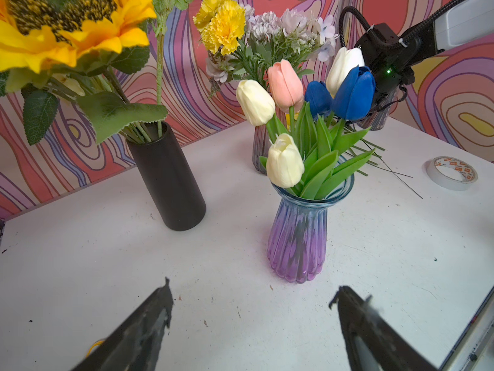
Input: To keep a tool well away from the purple vase near (296, 251), on which side of the black vase near (161, 160) should it wait, left or right in the image?
Output: left
Input: Which side of the purple vase near (296, 251) is the inner side, facing the black vase near (161, 160), in the image, left or right?
Output: left
